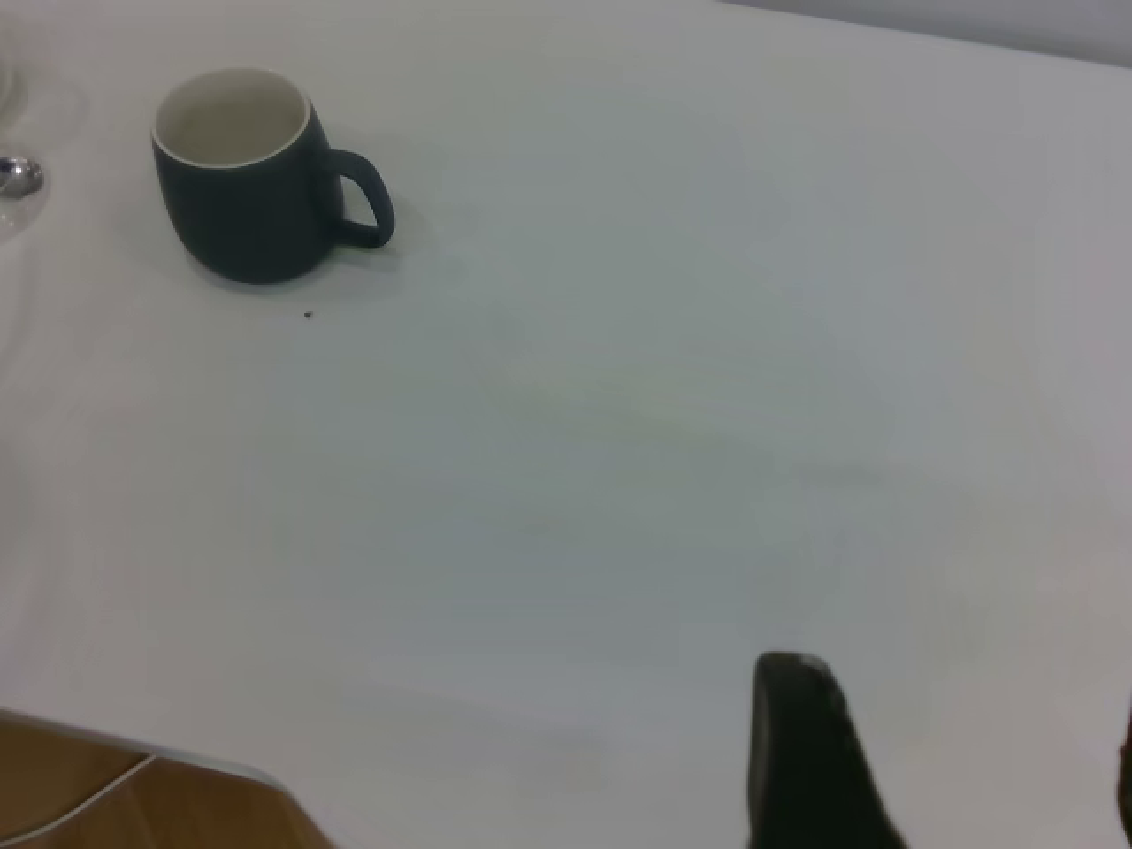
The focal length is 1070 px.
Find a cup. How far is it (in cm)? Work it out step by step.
Location: (241, 177)
Opposite edges: (227, 69), (304, 272)
Span in pixels = sqrt((304 - 227)^2 + (272 - 69)^2) = 217 px
True span: about 10.9 cm
Depth = focal length * true span / span in pixels = 1070 * 10.9 / 217 = 53.7 cm
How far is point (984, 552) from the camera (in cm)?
50.2
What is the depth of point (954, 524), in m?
0.510
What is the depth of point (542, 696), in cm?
47.0
